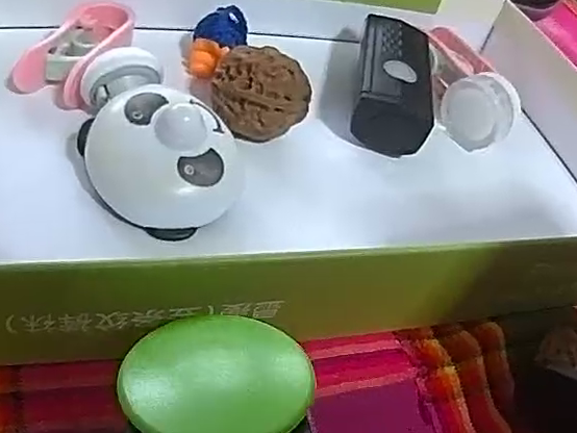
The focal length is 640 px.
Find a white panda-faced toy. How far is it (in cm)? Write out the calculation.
Position in the image: (158, 157)
Opposite edges: (101, 200), (196, 97)
Span in pixels = √((196 - 101)² + (200 - 97)²) = 140 px
Actual span ≈ 3.8 cm
Distance = focal length · actual span / span in pixels = 640 · 3.8 / 140 = 17.4 cm
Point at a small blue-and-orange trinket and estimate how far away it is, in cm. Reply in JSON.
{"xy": [218, 34], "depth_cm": 21.9}
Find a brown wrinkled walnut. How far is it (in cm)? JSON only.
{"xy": [259, 92], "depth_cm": 19.3}
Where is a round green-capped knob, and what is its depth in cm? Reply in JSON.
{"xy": [216, 383], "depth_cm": 10.3}
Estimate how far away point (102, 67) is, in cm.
18.4
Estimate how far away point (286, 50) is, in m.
0.250
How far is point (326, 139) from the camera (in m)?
0.215
